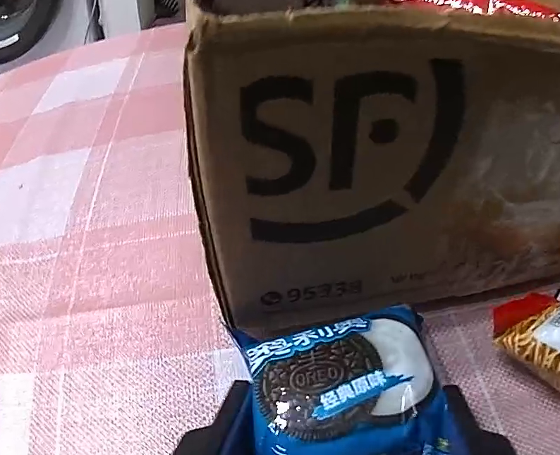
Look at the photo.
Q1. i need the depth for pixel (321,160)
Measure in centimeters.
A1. About 11.8 cm

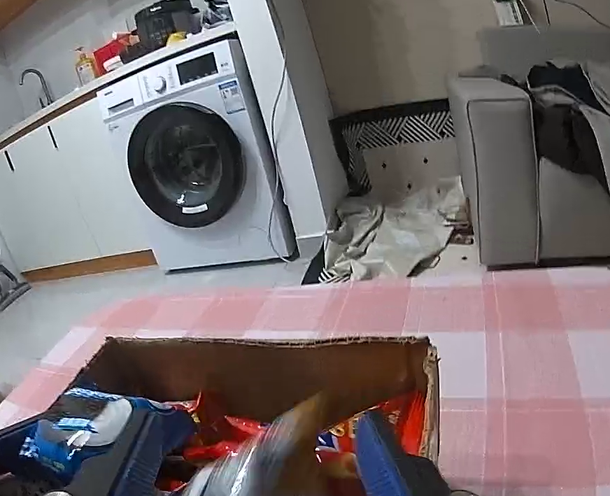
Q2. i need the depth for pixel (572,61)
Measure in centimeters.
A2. About 161.9 cm

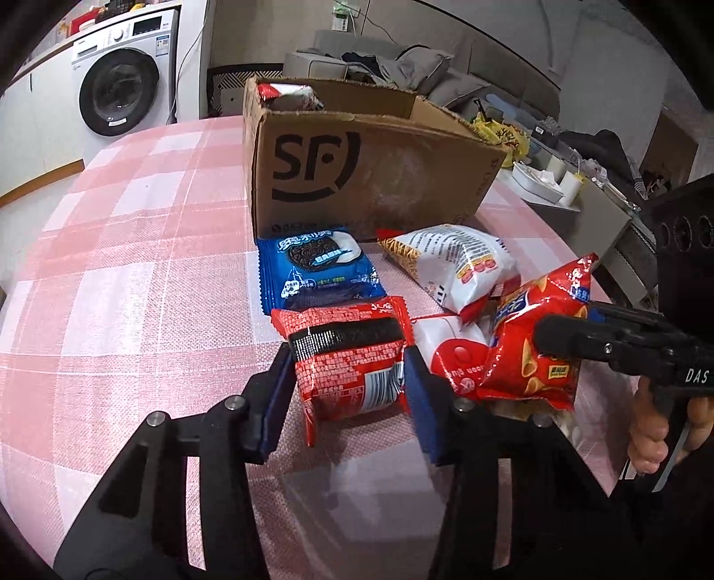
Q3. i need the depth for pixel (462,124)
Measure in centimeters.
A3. About 30.5 cm

